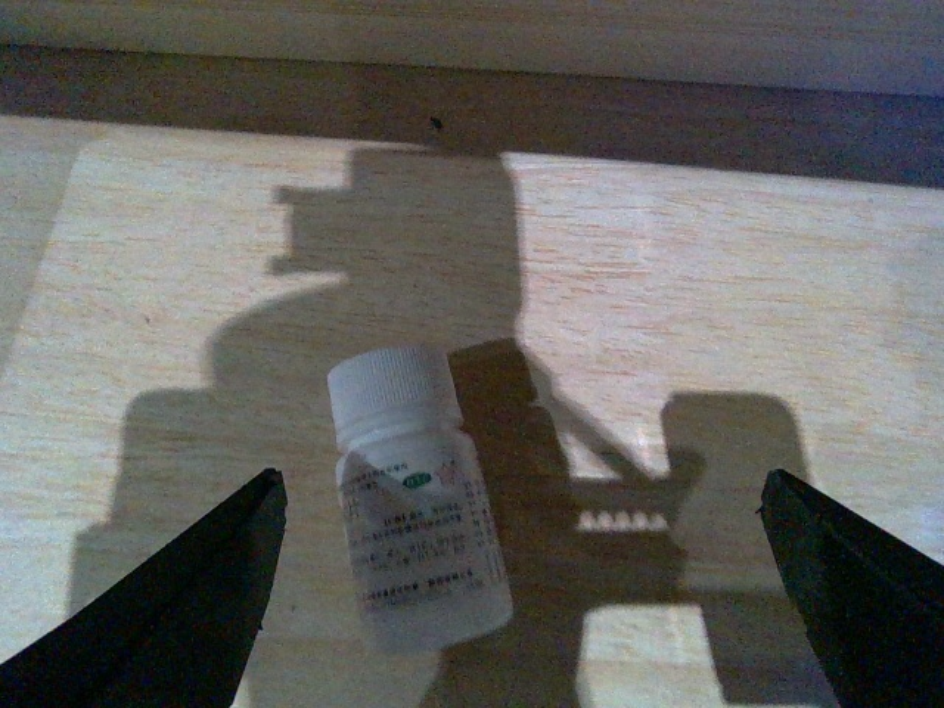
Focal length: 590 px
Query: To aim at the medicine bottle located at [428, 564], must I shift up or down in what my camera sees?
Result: down
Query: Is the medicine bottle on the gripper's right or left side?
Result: left
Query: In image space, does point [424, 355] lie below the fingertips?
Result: no
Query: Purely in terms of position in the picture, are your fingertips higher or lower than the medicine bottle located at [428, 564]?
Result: higher
